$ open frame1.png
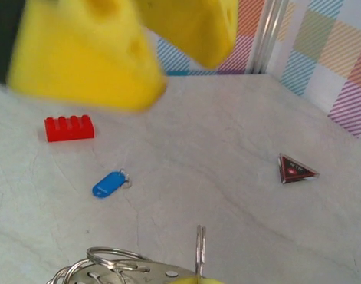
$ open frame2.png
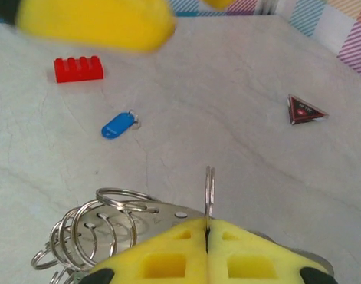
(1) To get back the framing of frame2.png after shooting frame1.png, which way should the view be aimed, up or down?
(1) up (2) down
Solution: 2
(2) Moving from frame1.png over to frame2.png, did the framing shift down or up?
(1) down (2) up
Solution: 1
